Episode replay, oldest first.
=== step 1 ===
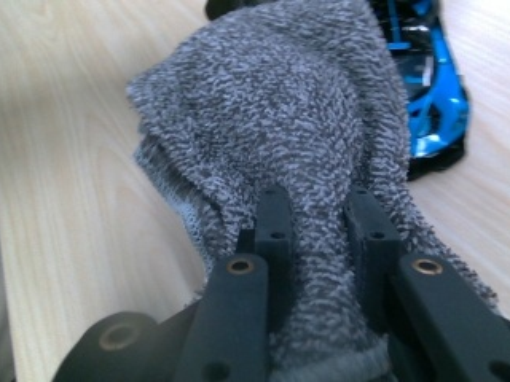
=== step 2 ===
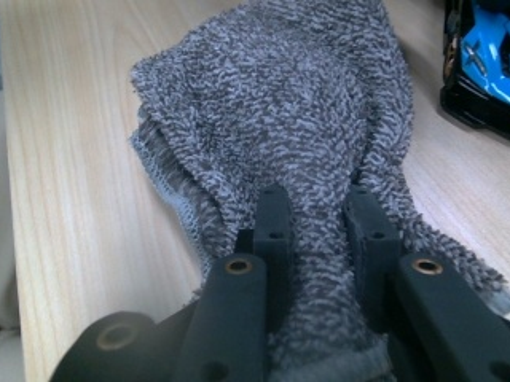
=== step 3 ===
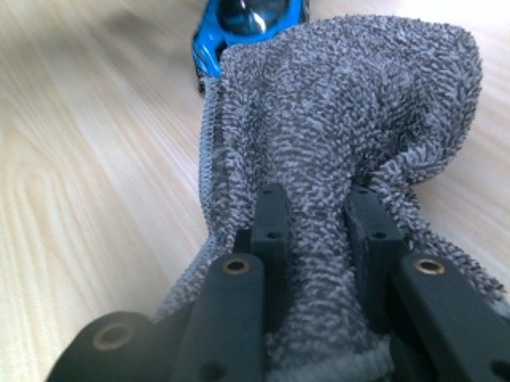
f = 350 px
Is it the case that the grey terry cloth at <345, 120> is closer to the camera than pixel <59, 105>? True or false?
True
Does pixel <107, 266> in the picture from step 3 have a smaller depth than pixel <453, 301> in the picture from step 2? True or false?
False
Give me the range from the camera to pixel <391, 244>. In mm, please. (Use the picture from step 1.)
69 mm
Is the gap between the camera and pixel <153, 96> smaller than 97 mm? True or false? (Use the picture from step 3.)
False
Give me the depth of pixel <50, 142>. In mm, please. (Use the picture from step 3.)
217 mm
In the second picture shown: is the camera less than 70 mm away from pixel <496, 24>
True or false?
False
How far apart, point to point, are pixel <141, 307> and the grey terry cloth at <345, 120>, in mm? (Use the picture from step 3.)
111 mm
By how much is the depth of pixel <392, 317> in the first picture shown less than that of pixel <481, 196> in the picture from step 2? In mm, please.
48 mm
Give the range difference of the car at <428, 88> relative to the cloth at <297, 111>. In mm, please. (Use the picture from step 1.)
68 mm
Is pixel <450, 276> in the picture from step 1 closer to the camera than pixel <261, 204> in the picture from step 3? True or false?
True
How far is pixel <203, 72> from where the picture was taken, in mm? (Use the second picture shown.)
115 mm
